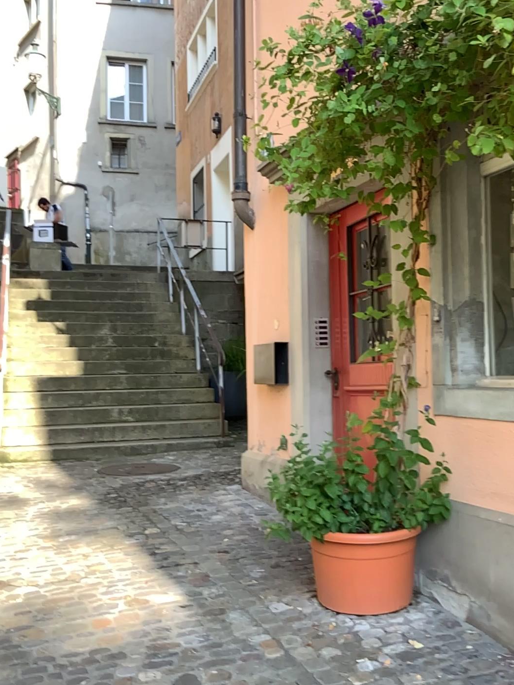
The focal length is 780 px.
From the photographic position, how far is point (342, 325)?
4.79 m

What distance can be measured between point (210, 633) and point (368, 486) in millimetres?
929

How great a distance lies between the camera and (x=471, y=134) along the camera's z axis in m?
2.42

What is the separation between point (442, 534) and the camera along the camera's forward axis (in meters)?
3.43

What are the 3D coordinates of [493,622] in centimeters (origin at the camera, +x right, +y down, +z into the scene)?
(93, 110, 303)

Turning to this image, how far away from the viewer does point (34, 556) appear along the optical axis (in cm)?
409

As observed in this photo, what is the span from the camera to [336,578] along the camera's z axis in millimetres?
3348

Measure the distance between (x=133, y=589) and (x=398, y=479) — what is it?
1323 millimetres

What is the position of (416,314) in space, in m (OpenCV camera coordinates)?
(0.73, -0.13, 3.57)

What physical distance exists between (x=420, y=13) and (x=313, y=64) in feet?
1.78

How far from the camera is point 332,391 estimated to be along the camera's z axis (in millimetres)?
4880

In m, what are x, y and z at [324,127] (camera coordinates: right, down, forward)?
(0.29, -0.93, 3.38)

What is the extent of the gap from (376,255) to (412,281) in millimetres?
944

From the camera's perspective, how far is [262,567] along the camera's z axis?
3926 mm

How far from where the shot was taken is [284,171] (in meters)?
3.29

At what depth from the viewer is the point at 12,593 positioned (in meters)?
3.62
